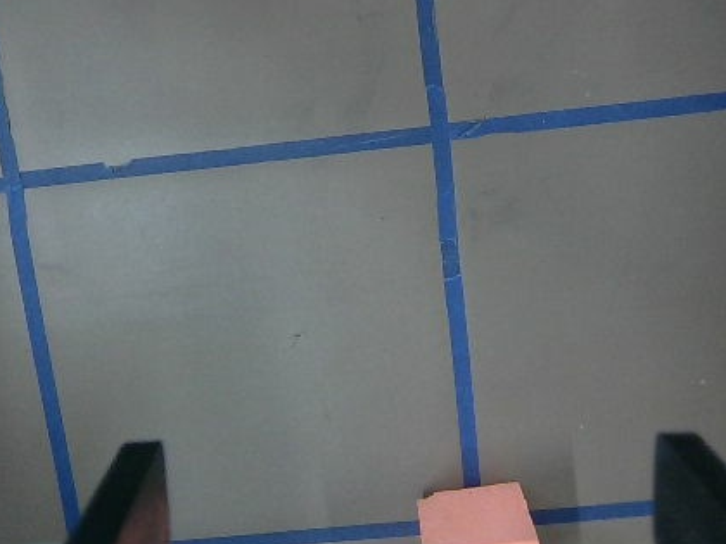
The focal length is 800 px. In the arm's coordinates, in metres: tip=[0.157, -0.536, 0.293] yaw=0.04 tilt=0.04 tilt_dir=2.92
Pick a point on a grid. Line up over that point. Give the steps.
Grid: pixel (439, 132)
Spot straight below the gripper: (389, 215)
Gap right in the image ≈ 0.029 m
Gap up in the image ≈ 0.047 m
Image right, in the arm's axes = (cos(yaw), sin(yaw)) = (cos(0.04), sin(0.04)) = (0.999, 0.040)
Image up, in the arm's axes = (-sin(yaw), cos(yaw)) = (-0.040, 0.999)
Move = gap right * image right + gap up * image up = 0.029 * (0.999, 0.040) + 0.047 * (-0.040, 0.999) = (0.027, 0.048) m
Target = tip + move = (0.157, -0.536) + (0.027, 0.048) = (0.184, -0.488) m
Length of the move = sqrt(0.027^2 + 0.048^2) = 0.055 m
Already lined up (within 0.02 m)? 0.055 >= 0.02, so no
